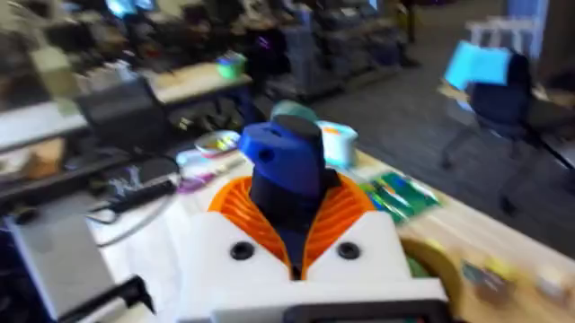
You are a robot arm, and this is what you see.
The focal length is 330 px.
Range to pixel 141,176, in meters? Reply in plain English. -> Roughly 0.93 metres.
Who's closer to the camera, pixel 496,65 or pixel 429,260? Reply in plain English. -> Pretty sure it's pixel 429,260.
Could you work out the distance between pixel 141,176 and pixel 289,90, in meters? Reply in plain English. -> Roughly 2.99 metres.
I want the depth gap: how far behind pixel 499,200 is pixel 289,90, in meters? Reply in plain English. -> Pixel 289,90 is farther by 1.80 metres.
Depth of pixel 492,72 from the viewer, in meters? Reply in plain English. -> Its depth is about 1.79 metres.
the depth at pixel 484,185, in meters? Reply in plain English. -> About 2.11 metres.
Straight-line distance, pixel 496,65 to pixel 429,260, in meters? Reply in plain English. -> ~1.70 metres
